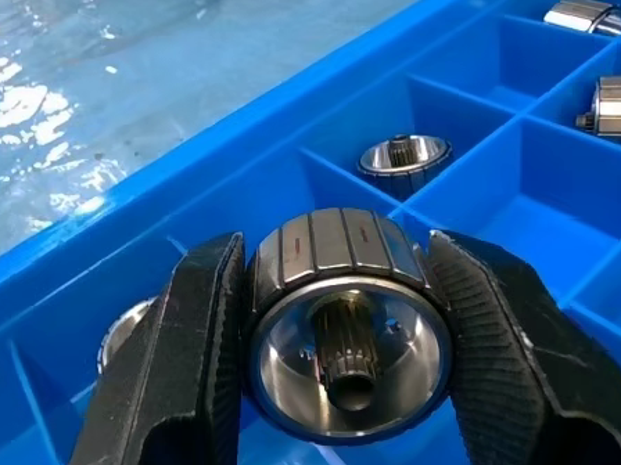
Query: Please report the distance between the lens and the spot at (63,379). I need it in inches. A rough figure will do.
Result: 6 inches.
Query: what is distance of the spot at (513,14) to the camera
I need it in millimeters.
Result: 220 millimeters.
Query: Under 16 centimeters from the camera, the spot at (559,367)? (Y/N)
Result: Y.
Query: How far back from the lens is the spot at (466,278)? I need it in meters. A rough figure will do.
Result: 0.08 meters.
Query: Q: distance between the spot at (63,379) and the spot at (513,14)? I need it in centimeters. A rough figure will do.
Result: 21 centimeters.
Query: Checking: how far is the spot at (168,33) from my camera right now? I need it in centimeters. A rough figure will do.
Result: 38 centimeters.
